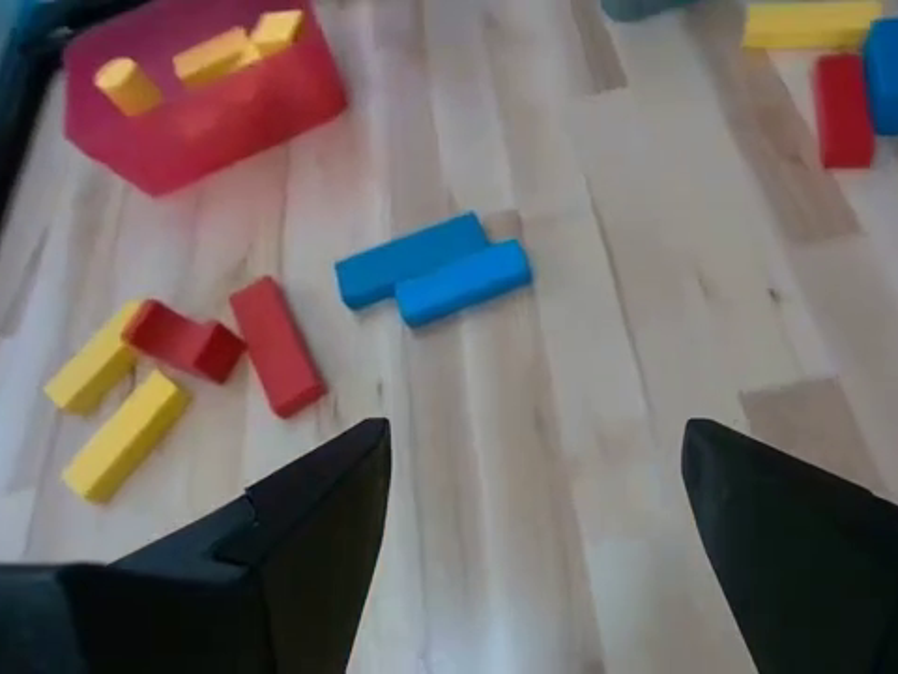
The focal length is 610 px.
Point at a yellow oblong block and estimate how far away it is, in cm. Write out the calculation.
Pixel: (109, 459)
Edge pixels: (79, 493), (173, 382)
Size in pixels = √((173 - 79)² + (493 - 382)²) = 145 px
Real size ≈ 7.6 cm
Distance = focal length · real size / size in pixels = 610 · 7.6 / 145 = 32.0 cm
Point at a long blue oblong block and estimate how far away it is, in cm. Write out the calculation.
Pixel: (416, 253)
Edge pixels: (338, 289), (483, 231)
Size in pixels = √((483 - 338)² + (289 - 231)²) = 156 px
Real size ≈ 9.1 cm
Distance = focal length · real size / size in pixels = 610 · 9.1 / 156 = 35.6 cm
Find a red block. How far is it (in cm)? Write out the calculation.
Pixel: (287, 371)
Edge pixels: (251, 358), (302, 335)
Size in pixels = √((302 - 251)² + (358 - 335)²) = 56 px
Real size ≈ 3.2 cm
Distance = focal length · real size / size in pixels = 610 · 3.2 / 56 = 34.9 cm
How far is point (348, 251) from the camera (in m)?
0.385
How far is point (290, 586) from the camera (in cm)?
6.4
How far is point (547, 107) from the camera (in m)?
0.406
